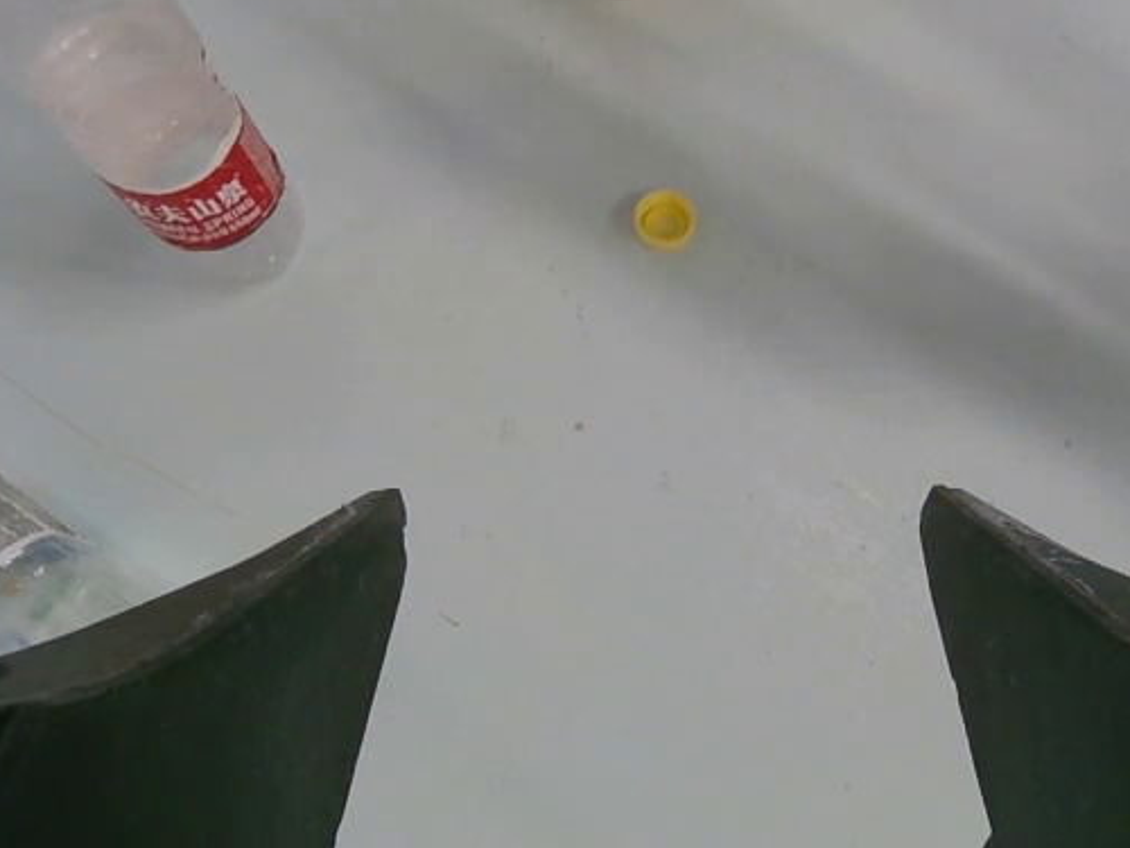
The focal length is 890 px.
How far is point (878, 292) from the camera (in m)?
0.451
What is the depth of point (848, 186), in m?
0.473
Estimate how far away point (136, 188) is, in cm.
36.0
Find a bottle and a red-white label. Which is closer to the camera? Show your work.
Bottle: pixel (62, 3), depth ~ 29.1 cm
Red-white label: pixel (211, 215), depth ~ 38.2 cm
Depths: 29.1 < 38.2
Closer to the camera: bottle
